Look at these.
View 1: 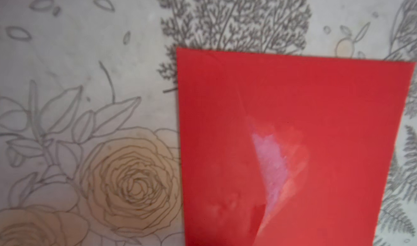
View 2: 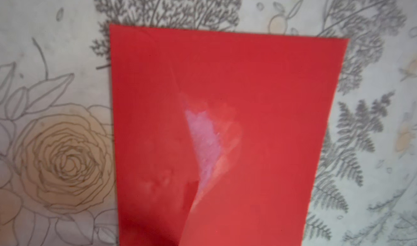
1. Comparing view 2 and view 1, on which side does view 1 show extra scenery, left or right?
Left
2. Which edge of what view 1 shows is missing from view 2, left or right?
Left
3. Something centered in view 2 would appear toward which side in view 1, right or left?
Right
